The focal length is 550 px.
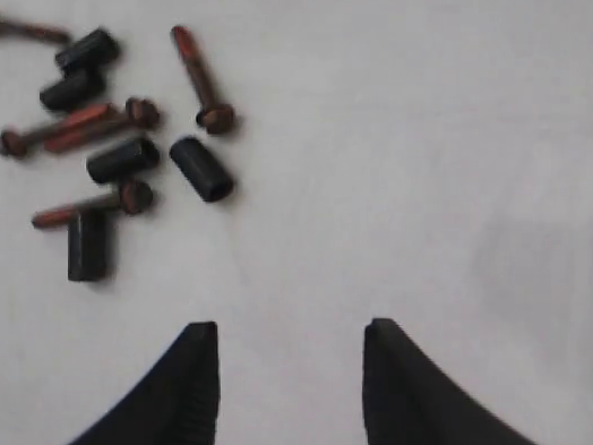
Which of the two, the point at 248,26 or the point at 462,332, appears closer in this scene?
the point at 462,332

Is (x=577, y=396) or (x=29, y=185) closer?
(x=577, y=396)

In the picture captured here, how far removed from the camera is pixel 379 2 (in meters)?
0.264

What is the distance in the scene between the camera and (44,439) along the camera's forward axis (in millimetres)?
282

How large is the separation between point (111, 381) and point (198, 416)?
0.194 meters

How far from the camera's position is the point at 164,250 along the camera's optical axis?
0.918 feet

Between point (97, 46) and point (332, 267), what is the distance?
0.183 metres

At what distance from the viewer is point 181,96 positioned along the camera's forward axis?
296mm

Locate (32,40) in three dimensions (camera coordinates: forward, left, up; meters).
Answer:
(0.343, 0.165, 0.114)

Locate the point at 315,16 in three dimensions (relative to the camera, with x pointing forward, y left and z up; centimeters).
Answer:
(27.6, -0.9, 10.3)

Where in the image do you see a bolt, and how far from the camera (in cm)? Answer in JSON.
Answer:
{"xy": [198, 77], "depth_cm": 28.4}

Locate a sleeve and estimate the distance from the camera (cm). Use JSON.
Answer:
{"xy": [202, 168], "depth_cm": 26.7}

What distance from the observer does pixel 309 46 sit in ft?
0.896

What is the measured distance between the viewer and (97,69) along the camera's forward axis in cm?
32.2

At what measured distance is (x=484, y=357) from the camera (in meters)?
0.221

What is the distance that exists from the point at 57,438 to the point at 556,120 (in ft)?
0.888

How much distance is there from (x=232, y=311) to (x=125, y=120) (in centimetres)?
11.7

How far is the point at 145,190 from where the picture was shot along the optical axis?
0.921ft

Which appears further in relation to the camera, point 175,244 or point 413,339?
point 175,244
